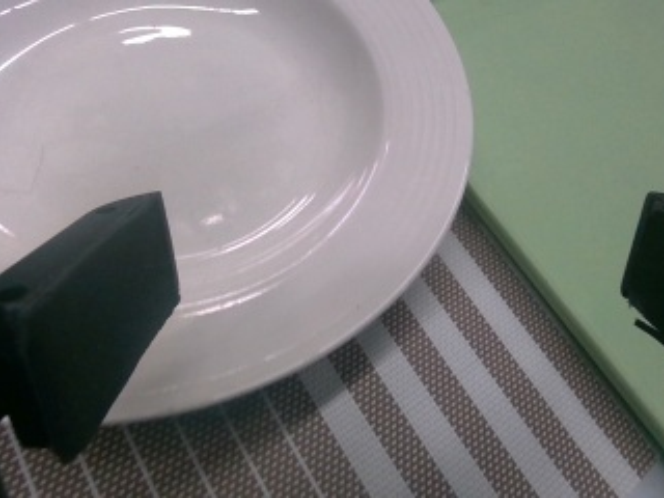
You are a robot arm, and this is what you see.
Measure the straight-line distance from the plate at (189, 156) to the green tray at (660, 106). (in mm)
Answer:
228 mm
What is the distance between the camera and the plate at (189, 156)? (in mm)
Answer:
171 mm
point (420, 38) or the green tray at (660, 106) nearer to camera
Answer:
point (420, 38)
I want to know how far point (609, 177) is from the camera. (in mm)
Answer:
194 mm
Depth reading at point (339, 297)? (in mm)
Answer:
126 mm
